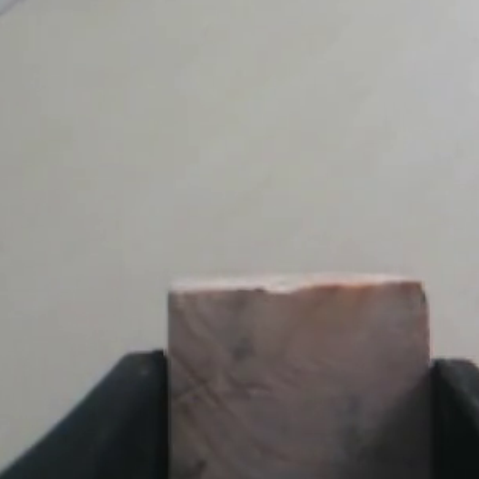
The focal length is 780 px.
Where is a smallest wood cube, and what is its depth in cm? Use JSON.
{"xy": [303, 398], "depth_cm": 10.0}
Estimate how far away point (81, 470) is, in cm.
8.3
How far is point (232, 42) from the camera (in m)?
0.52
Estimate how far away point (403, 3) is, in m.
0.54
